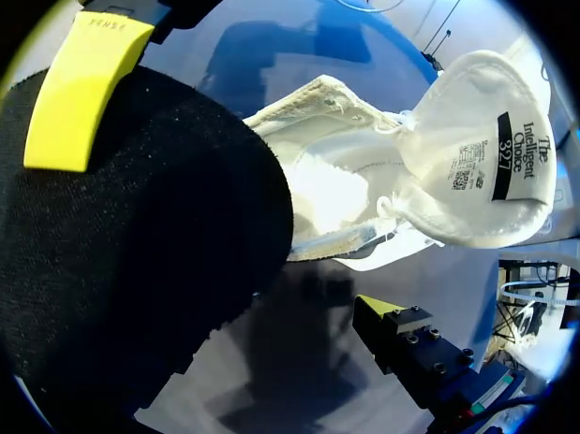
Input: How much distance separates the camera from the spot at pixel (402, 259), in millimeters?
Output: about 179 mm
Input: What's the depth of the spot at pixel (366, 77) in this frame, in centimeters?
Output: about 22.4 cm
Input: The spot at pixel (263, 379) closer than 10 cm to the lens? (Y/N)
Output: N
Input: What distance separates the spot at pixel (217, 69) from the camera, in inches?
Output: about 8.3 in
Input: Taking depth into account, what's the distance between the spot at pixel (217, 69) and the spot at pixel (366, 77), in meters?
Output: about 0.215 m
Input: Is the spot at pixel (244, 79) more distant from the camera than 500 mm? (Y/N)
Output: N
